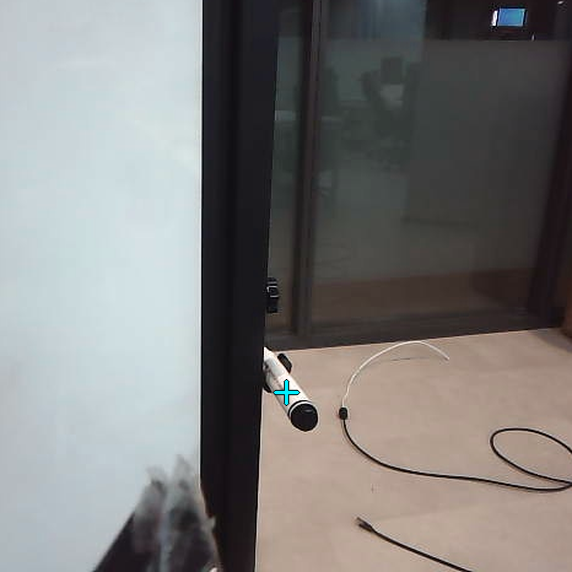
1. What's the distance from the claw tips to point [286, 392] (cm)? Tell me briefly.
Straight-line range from the fingertips to point [286, 392]: 22.3 cm.
